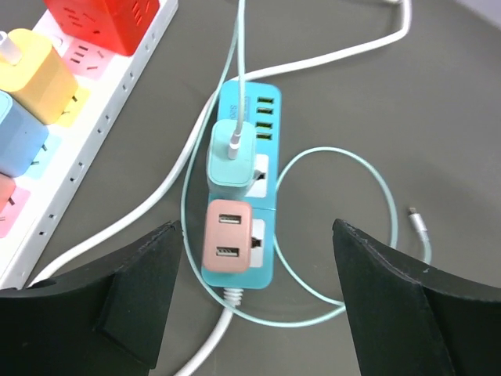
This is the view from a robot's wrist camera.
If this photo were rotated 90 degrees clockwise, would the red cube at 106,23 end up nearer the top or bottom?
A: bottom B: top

B

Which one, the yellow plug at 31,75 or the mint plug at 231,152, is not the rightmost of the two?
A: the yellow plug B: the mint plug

A

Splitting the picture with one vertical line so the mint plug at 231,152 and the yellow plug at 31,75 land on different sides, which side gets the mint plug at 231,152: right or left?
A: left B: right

B

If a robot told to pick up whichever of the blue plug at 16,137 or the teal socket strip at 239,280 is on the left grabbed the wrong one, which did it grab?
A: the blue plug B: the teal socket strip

B

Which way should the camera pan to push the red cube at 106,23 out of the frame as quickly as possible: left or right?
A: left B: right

B

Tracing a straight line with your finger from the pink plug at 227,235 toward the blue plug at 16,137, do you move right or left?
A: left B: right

A

